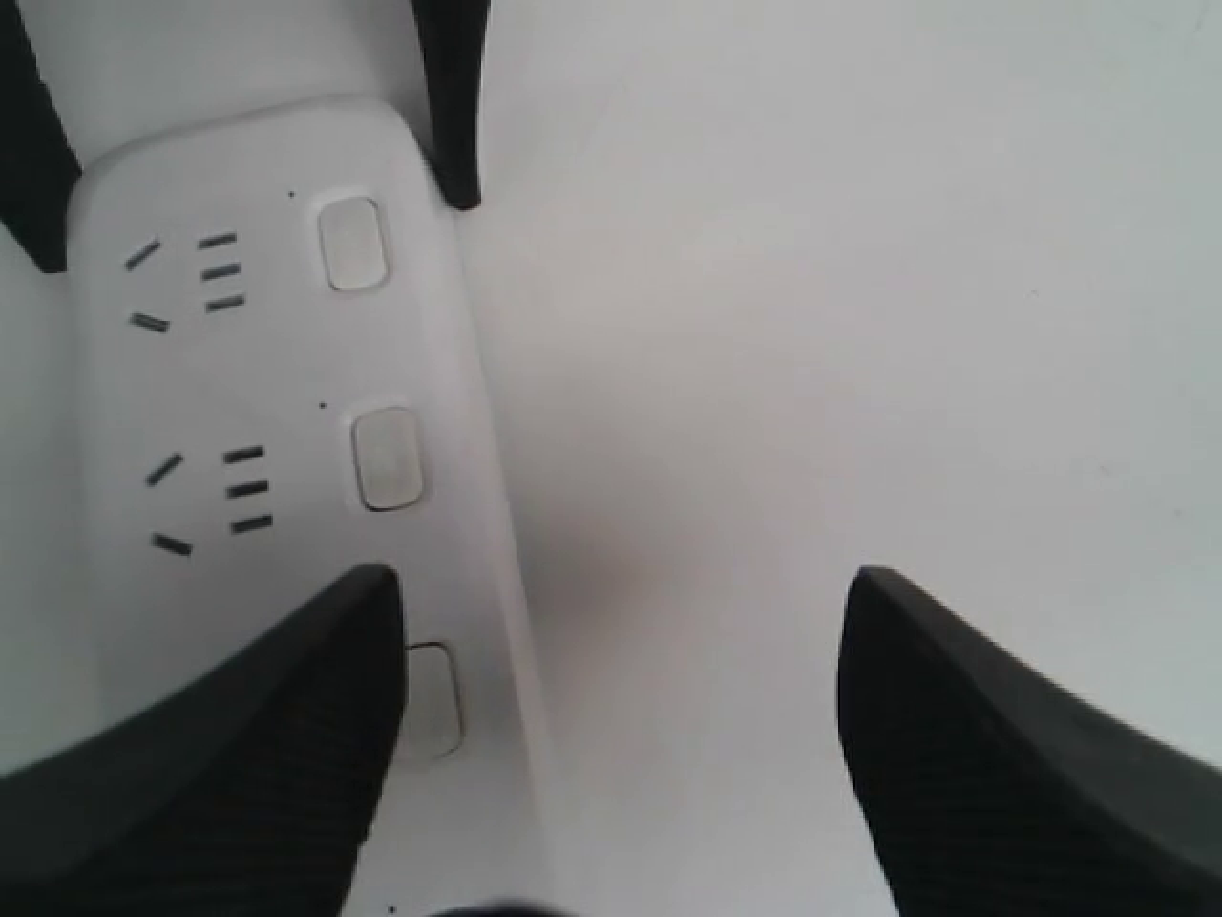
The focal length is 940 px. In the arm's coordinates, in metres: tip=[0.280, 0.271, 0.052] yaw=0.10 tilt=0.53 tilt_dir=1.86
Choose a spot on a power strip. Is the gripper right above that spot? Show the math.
Power strip: pixel (287, 421)
Where the gripper would land: (645, 650)
Offset right in the image ≈ -0.063 m
Offset up in the image ≈ 0.041 m
Image right, in the arm's axes = (cos(yaw), sin(yaw)) = (cos(0.10), sin(0.10)) = (0.995, 0.100)
Image up, in the arm's axes = (-sin(yaw), cos(yaw)) = (-0.100, 0.995)
Move = offset right * image right + offset up * image up = -0.063 * (0.995, 0.100) + 0.041 * (-0.100, 0.995) = (-0.067, 0.034) m
Goal = tip + move = (0.280, 0.271) + (-0.067, 0.034) = (0.213, 0.305) m
Distance to move = sqrt((-0.067)^2 + 0.034^2) = 0.075 m
Lined up (within 0.02 m)? 0.075 >= 0.02, so no
